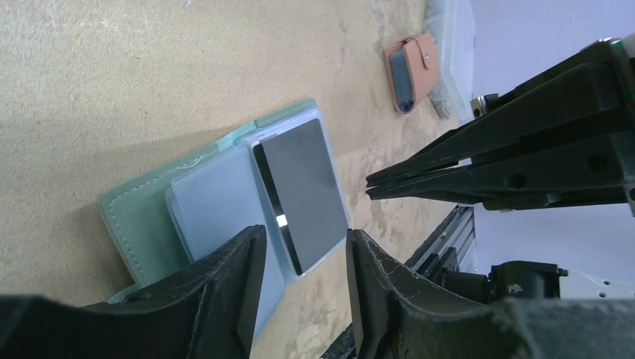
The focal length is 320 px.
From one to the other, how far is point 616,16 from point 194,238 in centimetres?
72.0

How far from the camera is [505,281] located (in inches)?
16.18

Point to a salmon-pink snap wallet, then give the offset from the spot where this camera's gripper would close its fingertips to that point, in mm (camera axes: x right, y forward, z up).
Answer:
(412, 71), offset (104, 196, 141)

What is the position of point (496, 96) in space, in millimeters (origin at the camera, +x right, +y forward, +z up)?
(115, 212, 56)

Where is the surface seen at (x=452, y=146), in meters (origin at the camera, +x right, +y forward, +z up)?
(0.071, 0.175, 0.018)

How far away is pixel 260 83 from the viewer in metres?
0.20

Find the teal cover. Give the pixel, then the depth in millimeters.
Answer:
(138,221), 118 millimeters

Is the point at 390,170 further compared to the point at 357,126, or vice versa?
the point at 357,126

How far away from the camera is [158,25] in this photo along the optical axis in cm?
14.7

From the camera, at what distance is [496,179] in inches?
6.48

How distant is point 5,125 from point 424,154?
0.18m

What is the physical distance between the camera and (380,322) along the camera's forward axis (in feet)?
0.26

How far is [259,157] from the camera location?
17.4 cm

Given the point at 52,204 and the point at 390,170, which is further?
the point at 390,170

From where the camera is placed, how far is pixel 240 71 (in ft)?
0.61

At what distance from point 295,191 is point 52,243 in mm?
115

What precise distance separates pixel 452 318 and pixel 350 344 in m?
0.27

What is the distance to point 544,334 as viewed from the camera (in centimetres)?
3.1

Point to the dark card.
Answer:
(303, 187)

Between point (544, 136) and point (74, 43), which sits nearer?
point (74, 43)
